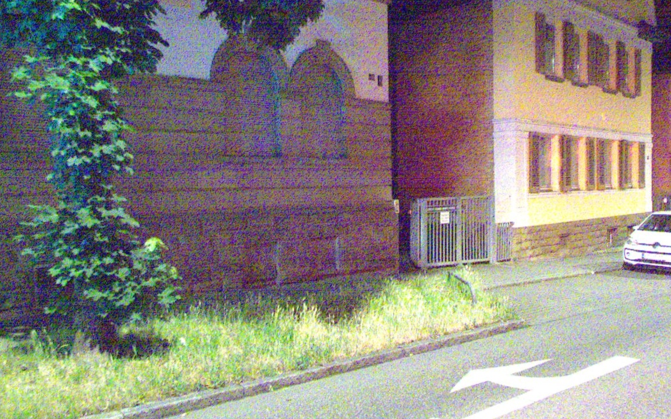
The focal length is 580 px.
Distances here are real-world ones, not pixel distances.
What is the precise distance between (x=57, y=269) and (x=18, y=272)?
2.61m

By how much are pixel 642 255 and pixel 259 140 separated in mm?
10052

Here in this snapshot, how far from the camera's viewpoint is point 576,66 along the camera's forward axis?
659 inches

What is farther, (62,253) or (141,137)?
(141,137)

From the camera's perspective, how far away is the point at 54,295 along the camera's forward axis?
4786 millimetres

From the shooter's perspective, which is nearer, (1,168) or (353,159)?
(1,168)

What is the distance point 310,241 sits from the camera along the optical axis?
10.1 m

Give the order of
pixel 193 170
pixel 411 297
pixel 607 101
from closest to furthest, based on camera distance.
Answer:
pixel 411 297 → pixel 193 170 → pixel 607 101

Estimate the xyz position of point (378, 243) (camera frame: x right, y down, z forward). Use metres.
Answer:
(0.81, 0.63, 11.23)

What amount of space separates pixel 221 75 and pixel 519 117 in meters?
8.75

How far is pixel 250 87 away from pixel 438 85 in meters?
8.48

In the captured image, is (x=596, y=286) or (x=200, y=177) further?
(x=596, y=286)

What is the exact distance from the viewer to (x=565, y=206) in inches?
658

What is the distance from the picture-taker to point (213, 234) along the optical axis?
8.69 m

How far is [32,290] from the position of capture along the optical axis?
680 cm

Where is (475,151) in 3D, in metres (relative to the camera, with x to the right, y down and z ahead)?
(3.74, -1.50, 15.82)

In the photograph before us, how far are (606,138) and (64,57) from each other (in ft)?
57.2

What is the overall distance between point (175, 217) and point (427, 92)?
1042 cm

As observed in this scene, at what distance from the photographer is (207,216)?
861 cm

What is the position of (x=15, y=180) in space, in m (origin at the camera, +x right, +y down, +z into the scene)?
(-3.88, -0.33, 6.78)

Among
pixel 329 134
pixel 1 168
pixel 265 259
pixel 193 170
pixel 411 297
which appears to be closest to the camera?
pixel 1 168

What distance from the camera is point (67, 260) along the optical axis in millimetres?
4619

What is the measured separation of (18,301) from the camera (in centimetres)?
680
